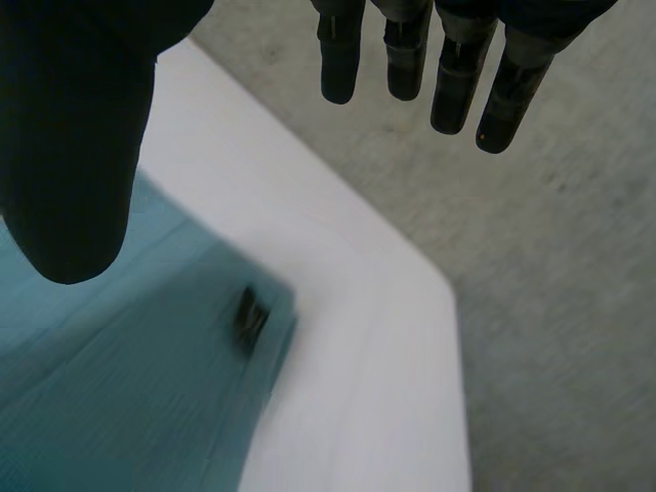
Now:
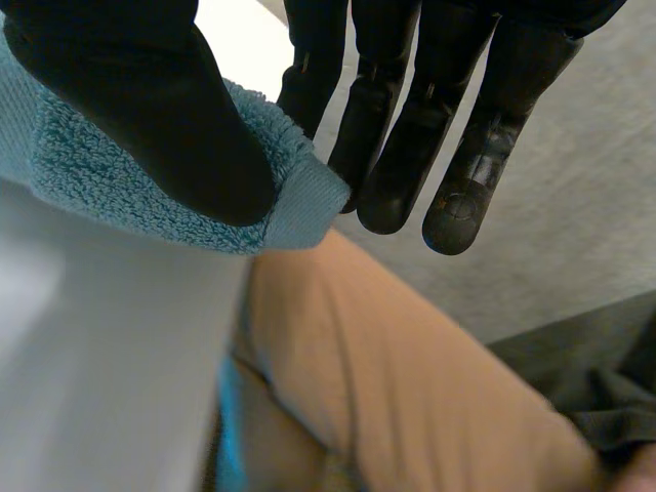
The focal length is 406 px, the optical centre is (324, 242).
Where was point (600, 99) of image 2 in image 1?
out of view
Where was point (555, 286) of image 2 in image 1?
out of view
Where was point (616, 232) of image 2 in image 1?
out of view
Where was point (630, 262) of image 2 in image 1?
out of view
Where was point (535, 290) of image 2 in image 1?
out of view
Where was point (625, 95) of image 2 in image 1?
out of view
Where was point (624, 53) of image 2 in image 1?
out of view
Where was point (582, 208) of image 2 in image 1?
out of view
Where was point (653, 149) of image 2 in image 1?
out of view
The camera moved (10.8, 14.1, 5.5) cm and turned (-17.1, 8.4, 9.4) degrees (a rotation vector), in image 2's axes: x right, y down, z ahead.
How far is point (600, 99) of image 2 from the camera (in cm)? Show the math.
In image 1: out of view, so can't triangulate
Estimated depth: about 62.0 cm
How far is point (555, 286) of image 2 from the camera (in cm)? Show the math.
In image 1: out of view, so can't triangulate
Estimated depth: about 87.8 cm
